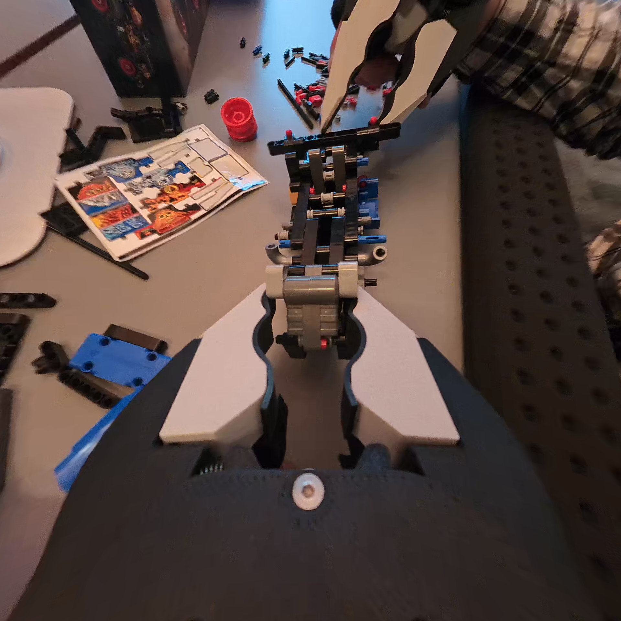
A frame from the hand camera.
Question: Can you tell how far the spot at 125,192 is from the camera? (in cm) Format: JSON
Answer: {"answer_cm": 22.3}

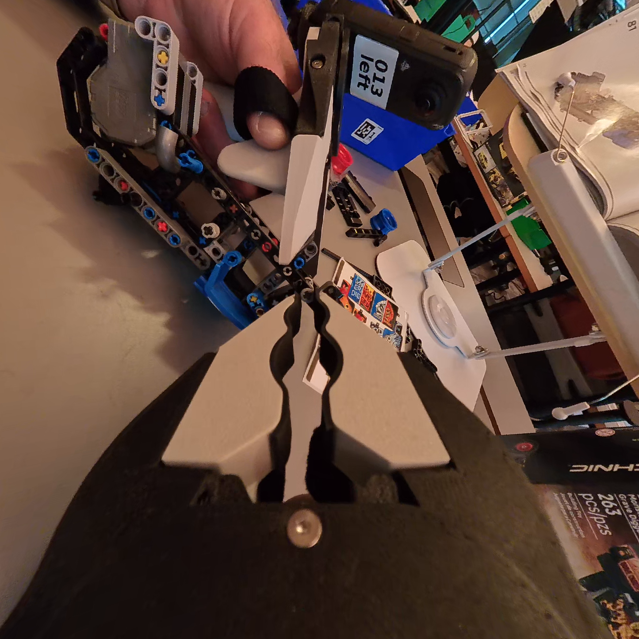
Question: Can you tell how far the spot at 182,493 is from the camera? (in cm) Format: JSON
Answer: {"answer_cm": 5.6}

